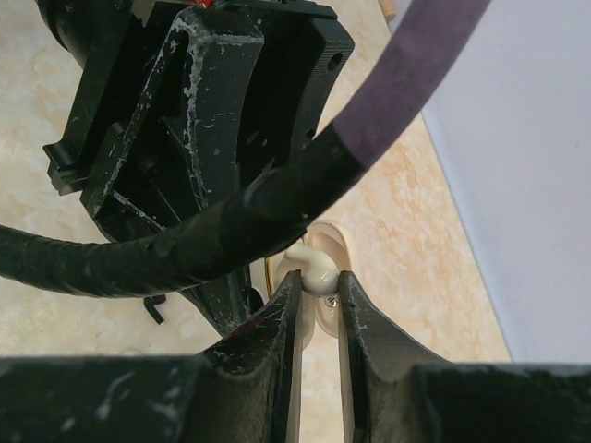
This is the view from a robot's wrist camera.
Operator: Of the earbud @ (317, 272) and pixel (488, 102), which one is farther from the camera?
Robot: Pixel (488, 102), I'd say.
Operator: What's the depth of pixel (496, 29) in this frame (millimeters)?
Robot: Maybe 552 millimeters.
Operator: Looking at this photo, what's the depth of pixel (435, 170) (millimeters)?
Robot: Around 624 millimeters.
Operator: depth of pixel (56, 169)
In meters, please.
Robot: It's 0.150 meters away.
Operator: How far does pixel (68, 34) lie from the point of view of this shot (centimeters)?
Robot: Close to 14.3 centimeters.
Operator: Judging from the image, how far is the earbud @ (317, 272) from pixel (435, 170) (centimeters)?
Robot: Just about 54.0 centimeters.
